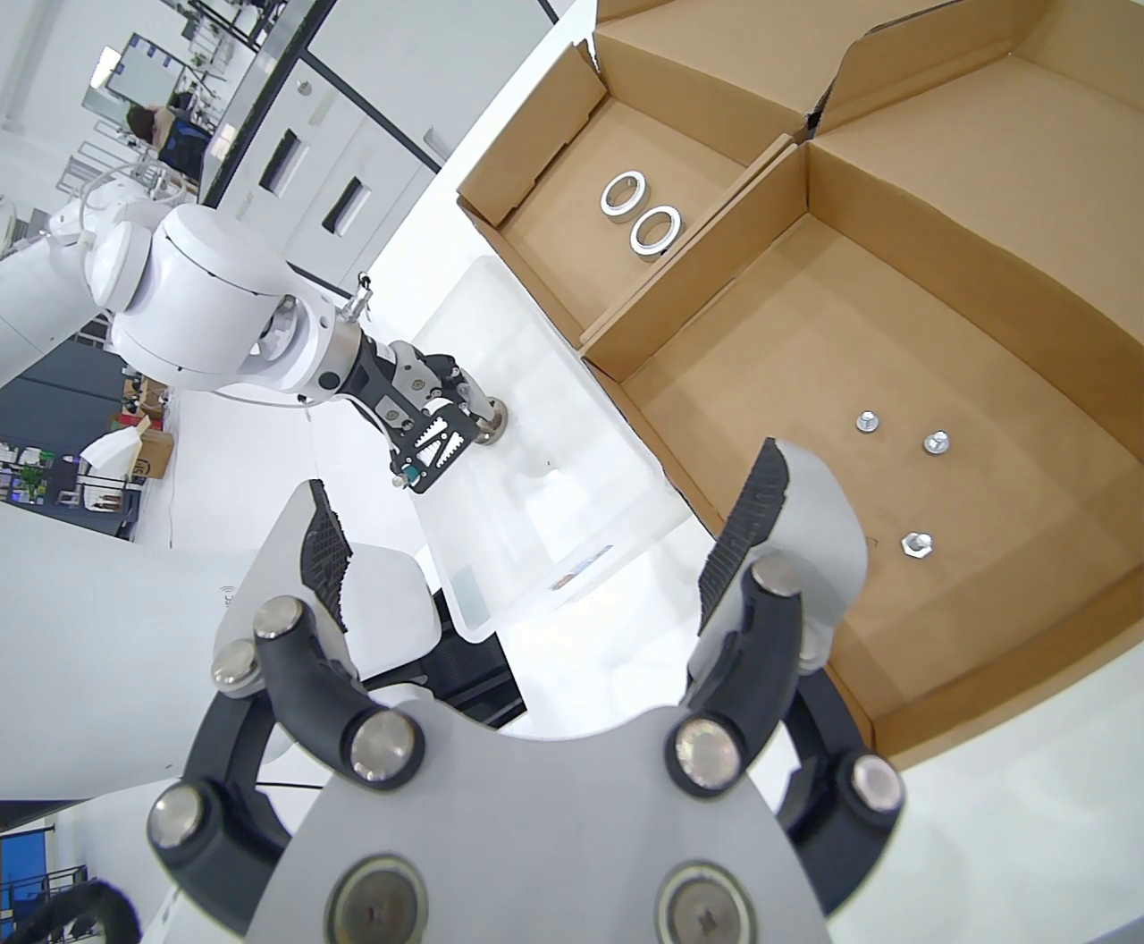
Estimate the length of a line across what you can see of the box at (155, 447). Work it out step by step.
Real size ~ 42.9 cm
Edges: (148, 477), (160, 430)
Apparent size = sqrt((160 - 148)**2 + (477 - 430)**2) = 49 px
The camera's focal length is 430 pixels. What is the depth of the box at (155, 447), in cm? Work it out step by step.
Distance = focal length * real size / apparent size = 430 * 42.9 / 49 = 376.5 cm
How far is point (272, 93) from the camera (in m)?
0.70
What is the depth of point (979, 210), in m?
0.21
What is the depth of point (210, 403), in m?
3.49
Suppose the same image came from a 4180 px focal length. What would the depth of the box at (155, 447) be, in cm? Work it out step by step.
Distance = focal length * real size / apparent size = 4180 * 42.9 / 49 = 3659.6 cm
